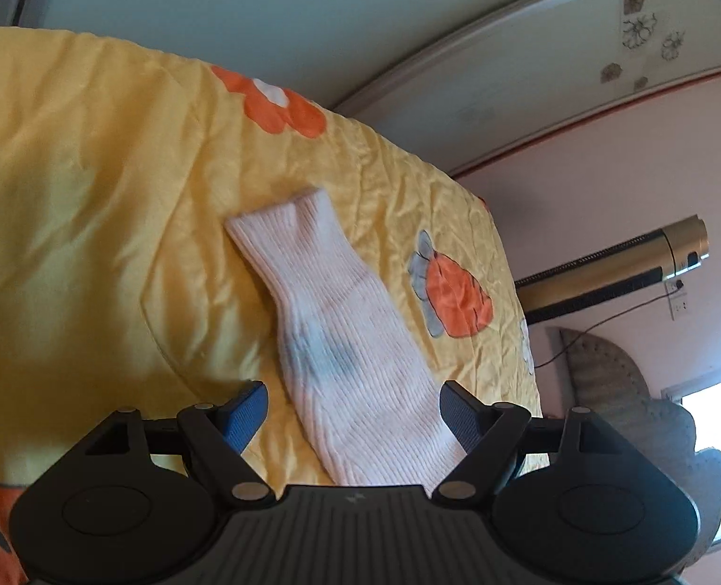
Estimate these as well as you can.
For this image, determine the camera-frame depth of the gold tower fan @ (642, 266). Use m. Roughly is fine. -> 0.66m
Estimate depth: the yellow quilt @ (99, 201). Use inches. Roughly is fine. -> 4in
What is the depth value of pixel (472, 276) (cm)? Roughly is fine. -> 42cm
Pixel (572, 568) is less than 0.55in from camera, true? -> no
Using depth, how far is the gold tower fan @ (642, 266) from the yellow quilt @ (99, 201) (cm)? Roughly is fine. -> 96cm
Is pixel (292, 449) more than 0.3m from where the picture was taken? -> no
